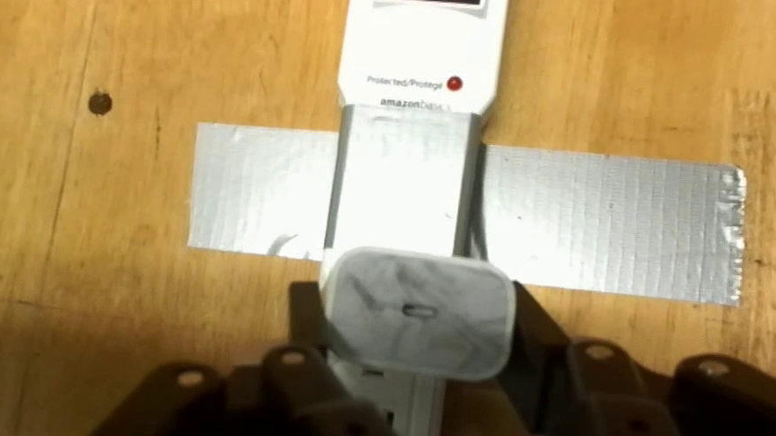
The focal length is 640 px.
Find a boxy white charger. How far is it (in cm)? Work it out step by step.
Location: (418, 334)
Opposite edges: (323, 302), (513, 325)
Apparent size = √((513 − 323)² + (325 − 302)²) = 191 px
Real size ≈ 4.5 cm
Depth = focal length × real size / apparent size = 640 × 4.5 / 191 = 15.1 cm
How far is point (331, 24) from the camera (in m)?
0.242
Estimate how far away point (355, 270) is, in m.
0.155
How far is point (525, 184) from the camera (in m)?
0.224
